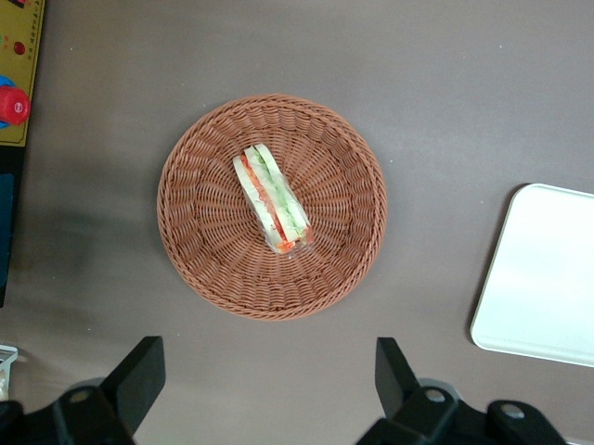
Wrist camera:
**Image-frame direction for moving the basket near (195, 233) into line with the gripper: left or right?**
Right.

**The sandwich near (273, 198) needs to end up where the basket near (195, 233) is; how far left/right, up/down and forward/back should it go by the camera's axes?**
Left by 11.5cm, then down by 4.1cm, then forward by 8.4cm.

